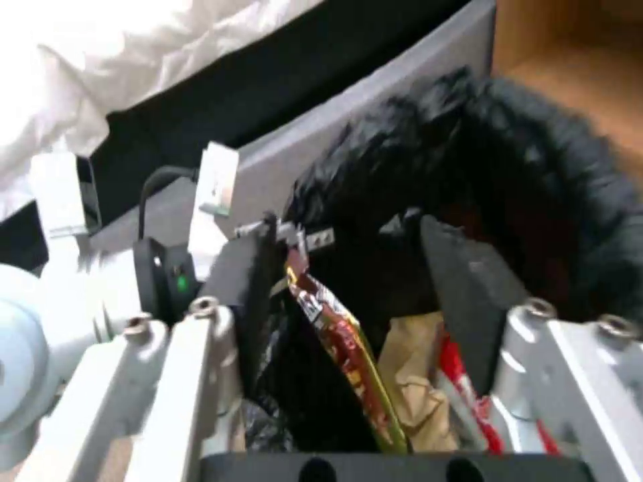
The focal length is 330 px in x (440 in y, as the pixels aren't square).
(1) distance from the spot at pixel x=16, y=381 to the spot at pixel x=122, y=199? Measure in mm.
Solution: Close to 439 mm.
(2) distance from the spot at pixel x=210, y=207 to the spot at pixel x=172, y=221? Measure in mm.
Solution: Close to 430 mm.
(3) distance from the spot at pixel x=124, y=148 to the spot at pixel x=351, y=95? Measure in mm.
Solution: Close to 394 mm.
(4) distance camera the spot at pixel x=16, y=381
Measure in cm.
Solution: The camera is 19.8 cm from the spot at pixel x=16, y=381.
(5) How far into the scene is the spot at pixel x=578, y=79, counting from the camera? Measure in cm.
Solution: 63.1 cm.
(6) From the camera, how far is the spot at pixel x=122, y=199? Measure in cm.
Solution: Around 58.3 cm.
